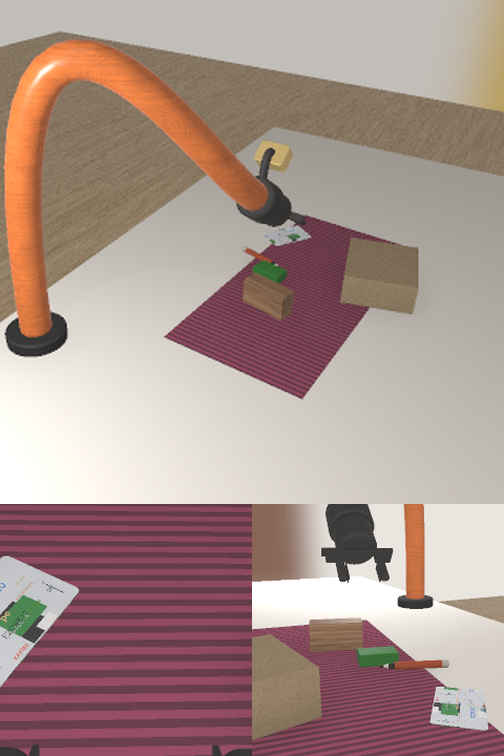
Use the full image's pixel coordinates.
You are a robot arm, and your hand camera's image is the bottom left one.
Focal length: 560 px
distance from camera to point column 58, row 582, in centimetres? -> Somewhere near 32.4cm.
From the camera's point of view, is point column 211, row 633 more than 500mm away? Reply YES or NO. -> NO
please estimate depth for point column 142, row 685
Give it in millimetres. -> The camera is 285mm from point column 142, row 685.
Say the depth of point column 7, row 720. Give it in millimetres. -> The depth is 272mm.
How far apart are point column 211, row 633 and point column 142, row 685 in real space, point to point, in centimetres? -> About 5.1cm, straight-line.
